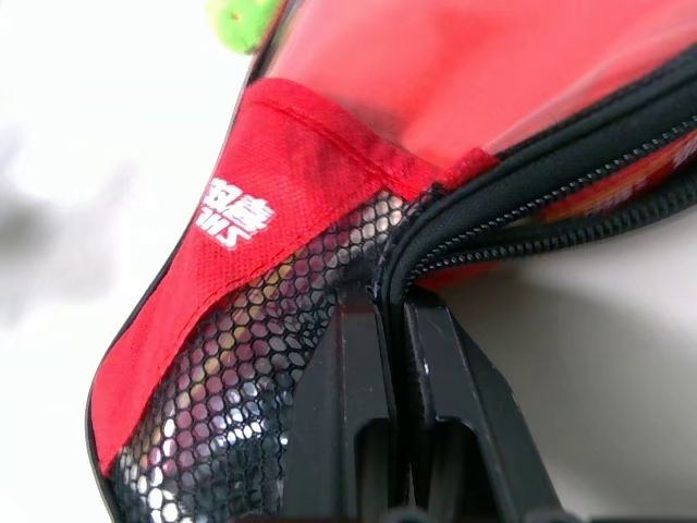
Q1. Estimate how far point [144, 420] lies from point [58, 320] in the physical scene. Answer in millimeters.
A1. About 132 millimeters.

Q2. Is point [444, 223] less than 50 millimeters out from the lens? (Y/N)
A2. N.

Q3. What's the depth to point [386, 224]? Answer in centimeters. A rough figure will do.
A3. About 10 centimeters.

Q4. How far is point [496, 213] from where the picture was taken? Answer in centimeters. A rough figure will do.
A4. About 8 centimeters.

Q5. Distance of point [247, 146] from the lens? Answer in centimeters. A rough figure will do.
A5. About 11 centimeters.

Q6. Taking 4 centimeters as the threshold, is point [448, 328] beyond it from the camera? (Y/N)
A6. Y.

